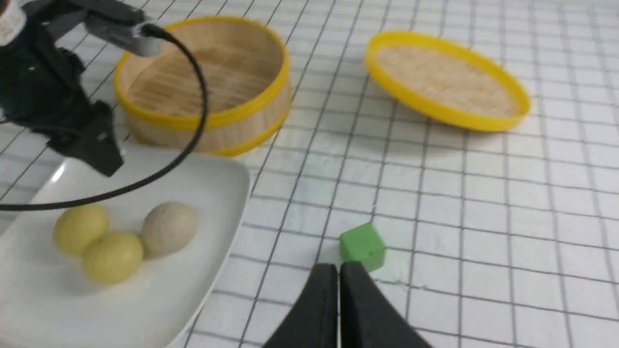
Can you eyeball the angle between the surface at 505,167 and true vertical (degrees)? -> 90 deg
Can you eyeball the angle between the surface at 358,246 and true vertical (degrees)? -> 88 deg
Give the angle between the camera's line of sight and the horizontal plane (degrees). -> 48 deg
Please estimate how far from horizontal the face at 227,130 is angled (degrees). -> 90 deg
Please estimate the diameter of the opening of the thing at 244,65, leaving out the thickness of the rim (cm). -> 20.5 centimeters
